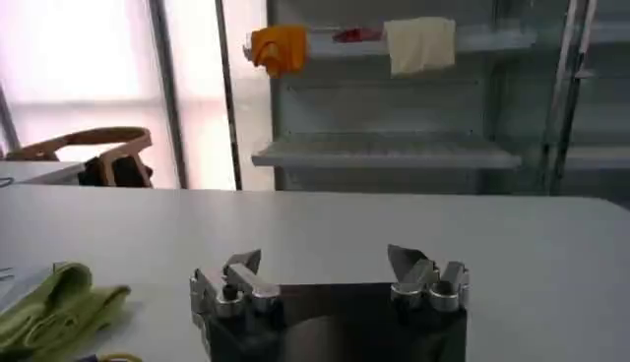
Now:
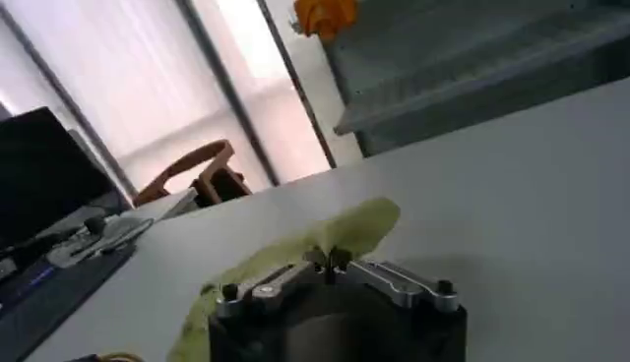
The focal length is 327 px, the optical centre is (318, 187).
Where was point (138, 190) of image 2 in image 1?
[21, 144]
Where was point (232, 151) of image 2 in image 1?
[149, 143]
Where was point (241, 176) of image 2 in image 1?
[149, 170]
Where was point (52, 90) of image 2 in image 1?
out of view
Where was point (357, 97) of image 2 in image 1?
[287, 137]
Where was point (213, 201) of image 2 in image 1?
[105, 182]
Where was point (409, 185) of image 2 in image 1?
[274, 224]
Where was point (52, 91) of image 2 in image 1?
out of view
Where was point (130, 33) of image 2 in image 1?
out of view
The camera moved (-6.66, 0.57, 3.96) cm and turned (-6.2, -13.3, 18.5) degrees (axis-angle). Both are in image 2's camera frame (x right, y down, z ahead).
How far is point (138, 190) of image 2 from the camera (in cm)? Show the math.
Match in image 1: (21, 144)
Lens distortion: small
Without the rotation = (21, 144) rotated by (6.2, 13.3, -18.5) degrees = (132, 189)
Disparity in x = 132 - 138 = -6 px, too small to triangulate
Depth by eye ≈ 250.0 cm
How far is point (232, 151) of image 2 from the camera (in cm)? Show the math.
Match in image 1: (149, 143)
Lens distortion: small
Without the rotation = (149, 143) rotated by (6.2, 13.3, -18.5) degrees = (224, 153)
Disparity in x = 224 - 232 = -8 px, too small to triangulate
Depth by eye ≈ 181.3 cm
